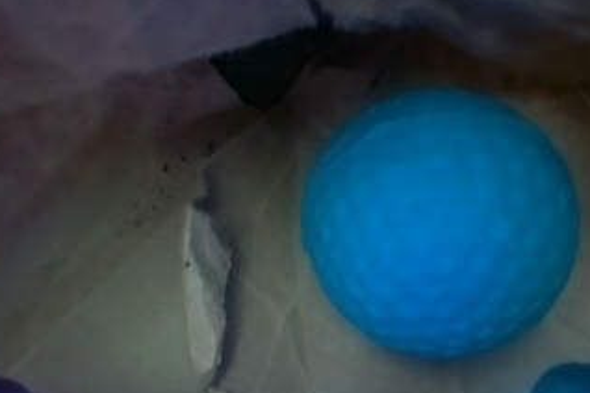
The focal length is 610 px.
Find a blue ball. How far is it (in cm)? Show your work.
Location: (444, 221)
Endpoints: (381, 100), (502, 342)
Span in pixels = √((502 − 381)² + (342 − 100)²) = 271 px
Actual span ≈ 3.8 cm
Depth = focal length × actual span ÷ span in pixels = 610 × 3.8 ÷ 271 = 8.6 cm
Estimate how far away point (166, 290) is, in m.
0.11
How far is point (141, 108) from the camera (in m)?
0.12
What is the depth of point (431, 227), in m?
0.08
